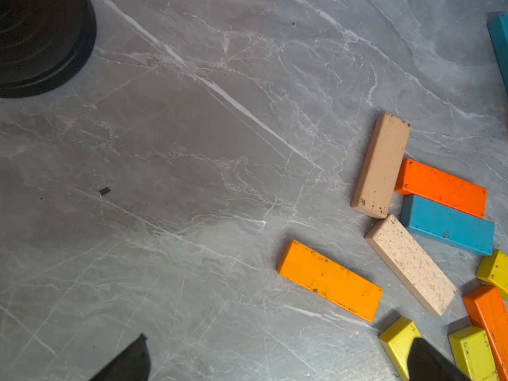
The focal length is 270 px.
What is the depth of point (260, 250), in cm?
21.8
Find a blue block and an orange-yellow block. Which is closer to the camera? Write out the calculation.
Blue block: at (428, 219), depth: about 23.7 cm
Orange-yellow block: at (306, 267), depth: about 20.9 cm
Comparison: 20.9 < 23.7
Closer to the camera: orange-yellow block
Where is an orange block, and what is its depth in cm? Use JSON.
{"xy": [483, 301], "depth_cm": 23.9}
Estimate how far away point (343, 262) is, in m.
0.231
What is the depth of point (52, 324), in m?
0.183
